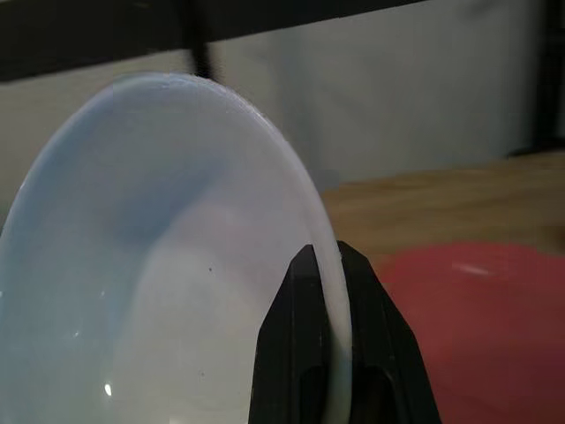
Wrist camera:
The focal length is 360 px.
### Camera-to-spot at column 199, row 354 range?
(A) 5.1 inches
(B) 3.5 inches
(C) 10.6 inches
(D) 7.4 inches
(A)

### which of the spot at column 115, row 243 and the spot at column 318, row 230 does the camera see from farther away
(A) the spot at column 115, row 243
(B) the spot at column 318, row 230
(A)

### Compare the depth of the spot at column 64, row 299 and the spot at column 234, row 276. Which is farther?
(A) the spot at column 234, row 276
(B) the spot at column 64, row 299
(B)

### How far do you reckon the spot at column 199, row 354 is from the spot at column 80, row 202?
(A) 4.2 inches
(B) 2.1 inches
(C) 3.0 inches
(C)

